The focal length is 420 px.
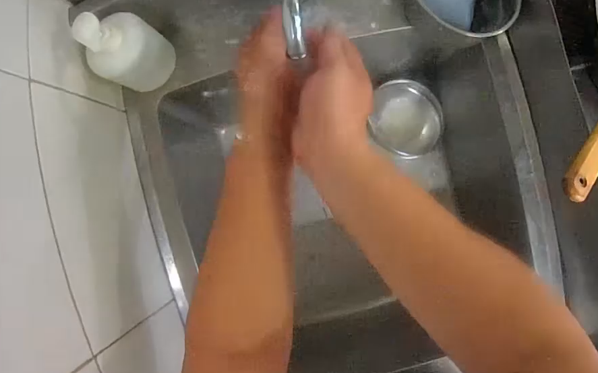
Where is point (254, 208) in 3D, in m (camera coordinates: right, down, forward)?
(-0.042, 0.021, 0.392)

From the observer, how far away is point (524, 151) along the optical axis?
56.5cm

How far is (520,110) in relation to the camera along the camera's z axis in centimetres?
56.8

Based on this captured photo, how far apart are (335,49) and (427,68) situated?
1.695 ft

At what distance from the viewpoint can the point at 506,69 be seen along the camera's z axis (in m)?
0.571

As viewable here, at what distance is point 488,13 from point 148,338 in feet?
2.103

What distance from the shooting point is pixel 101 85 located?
0.539 meters

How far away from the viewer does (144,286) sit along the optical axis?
0.520 metres

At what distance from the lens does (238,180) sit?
397 mm

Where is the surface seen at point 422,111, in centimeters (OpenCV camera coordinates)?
(26.3, -16.9, 86.6)

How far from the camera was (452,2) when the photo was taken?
522 mm

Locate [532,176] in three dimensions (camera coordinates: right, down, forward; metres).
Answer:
(0.356, -0.026, 0.567)

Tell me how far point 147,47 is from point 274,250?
321 millimetres

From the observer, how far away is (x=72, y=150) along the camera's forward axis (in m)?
0.427

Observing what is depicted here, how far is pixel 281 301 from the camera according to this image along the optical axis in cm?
38.2
